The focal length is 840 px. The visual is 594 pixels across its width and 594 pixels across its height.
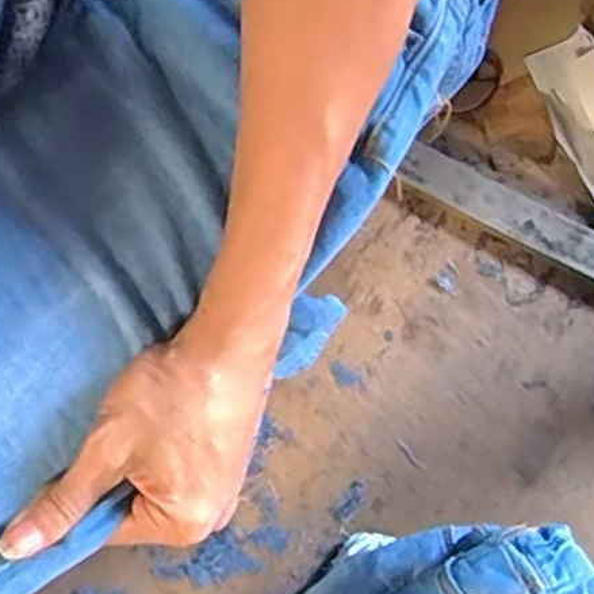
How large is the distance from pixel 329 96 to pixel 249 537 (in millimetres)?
975

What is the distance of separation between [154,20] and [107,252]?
12.2 centimetres

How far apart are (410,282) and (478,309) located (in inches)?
4.26

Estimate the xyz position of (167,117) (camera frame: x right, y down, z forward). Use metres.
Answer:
(-0.065, -0.091, 0.425)

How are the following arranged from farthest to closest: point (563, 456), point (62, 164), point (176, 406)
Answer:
point (563, 456)
point (62, 164)
point (176, 406)

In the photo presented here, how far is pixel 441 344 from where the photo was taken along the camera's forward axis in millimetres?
1224

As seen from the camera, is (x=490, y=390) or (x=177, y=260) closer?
(x=177, y=260)

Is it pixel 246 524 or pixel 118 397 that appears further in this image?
pixel 246 524

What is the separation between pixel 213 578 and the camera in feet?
4.01

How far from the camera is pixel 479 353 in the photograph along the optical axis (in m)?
1.21

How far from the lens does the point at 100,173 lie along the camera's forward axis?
1.393ft

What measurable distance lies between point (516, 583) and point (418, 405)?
0.57m

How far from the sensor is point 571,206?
3.924 feet

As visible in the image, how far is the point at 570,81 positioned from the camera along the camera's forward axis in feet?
3.94

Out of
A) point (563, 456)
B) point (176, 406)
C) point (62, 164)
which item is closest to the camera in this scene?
point (176, 406)

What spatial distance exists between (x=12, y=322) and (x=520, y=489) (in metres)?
0.92

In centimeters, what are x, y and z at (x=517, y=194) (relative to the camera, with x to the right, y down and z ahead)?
(32.8, -15.2, 121.6)

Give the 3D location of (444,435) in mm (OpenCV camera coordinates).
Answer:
(211, 193, 1207)

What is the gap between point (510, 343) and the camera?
120.8cm

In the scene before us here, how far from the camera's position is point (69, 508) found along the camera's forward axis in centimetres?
39.8

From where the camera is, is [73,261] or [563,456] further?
[563,456]

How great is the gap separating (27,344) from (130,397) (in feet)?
0.20

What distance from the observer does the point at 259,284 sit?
0.38 meters
